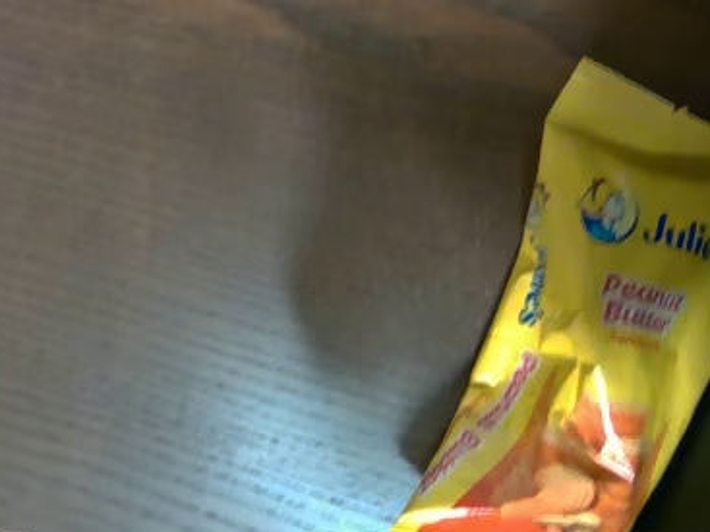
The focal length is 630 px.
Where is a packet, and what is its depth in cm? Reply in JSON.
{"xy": [660, 196], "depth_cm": 13.4}
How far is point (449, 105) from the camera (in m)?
0.16
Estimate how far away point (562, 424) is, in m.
0.14
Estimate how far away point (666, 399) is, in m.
0.14
